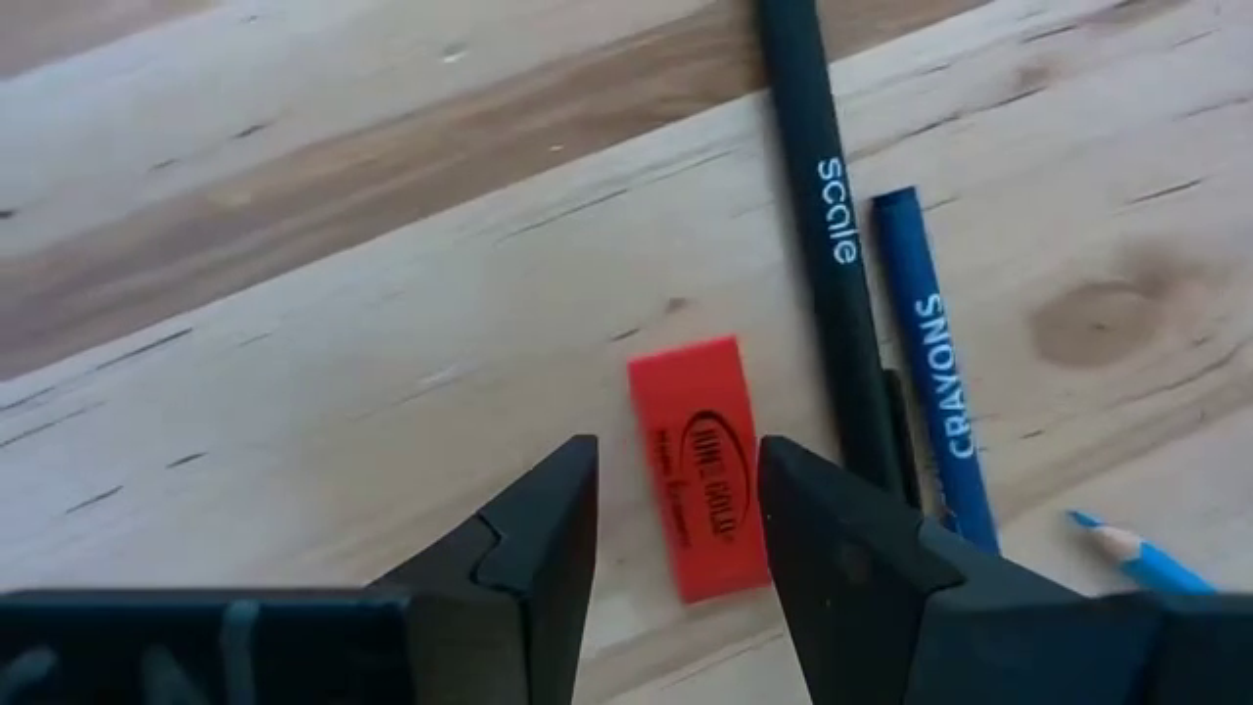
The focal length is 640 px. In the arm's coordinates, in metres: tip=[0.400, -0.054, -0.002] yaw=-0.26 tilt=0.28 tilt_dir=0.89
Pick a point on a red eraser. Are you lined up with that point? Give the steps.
Red eraser: pixel (697, 470)
Going straight down, the gripper lands at: (684, 461)
Offset right in the image ~ 0.002 m
Offset up in the image ~ -0.001 m
Image right, in the arm's axes = (cos(yaw), sin(yaw)) = (cos(-0.26), sin(-0.26)) = (0.966, -0.257)
Image up, in the arm's axes = (-sin(yaw), cos(yaw)) = (0.257, 0.966)
Move = offset right * image right + offset up * image up = 0.002 * (0.966, -0.257) + (-0.001) * (0.257, 0.966) = (0.002, -0.001) m
Goal = tip + move = (0.400, -0.054) + (0.002, -0.001) = (0.402, -0.055) m
Length of the move = sqrt(0.002**2 + (-0.001)**2) = 0.002 m
Lined up (within 0.02 m)? 0.002 < 0.02, so yes
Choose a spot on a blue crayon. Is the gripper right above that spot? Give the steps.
Blue crayon: pixel (930, 373)
Going straight down, the gripper lands at: (684, 461)
Offset right in the image ~ 0.044 m
Offset up in the image ~ 0.016 m
Image right, in the arm's axes = (cos(yaw), sin(yaw)) = (cos(-0.26), sin(-0.26)) = (0.966, -0.257)
Image up, in the arm's axes = (-sin(yaw), cos(yaw)) = (0.257, 0.966)
Move = offset right * image right + offset up * image up = 0.044 * (0.966, -0.257) + 0.016 * (0.257, 0.966) = (0.047, 0.004) m
Goal = tip + move = (0.400, -0.054) + (0.047, 0.004) = (0.447, -0.050) m
Length of the move = sqrt(0.047**2 + 0.004**2) = 0.047 m
Lined up (within 0.02 m)? 0.047 >= 0.02, so no
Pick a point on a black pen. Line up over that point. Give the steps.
Black pen: pixel (823, 234)
Going straight down, the gripper lands at: (684, 461)
Offset right in the image ~ 0.023 m
Offset up in the image ~ 0.040 m
Image right, in the arm's axes = (cos(yaw), sin(yaw)) = (cos(-0.26), sin(-0.26)) = (0.966, -0.257)
Image up, in the arm's axes = (-sin(yaw), cos(yaw)) = (0.257, 0.966)
Move = offset right * image right + offset up * image up = 0.023 * (0.966, -0.257) + 0.040 * (0.257, 0.966) = (0.032, 0.033) m
Goal = tip + move = (0.400, -0.054) + (0.032, 0.033) = (0.432, -0.021) m
Length of the move = sqrt(0.032**2 + 0.033**2) = 0.046 m
Lined up already (within 0.02 m)? 0.046 >= 0.02, so no
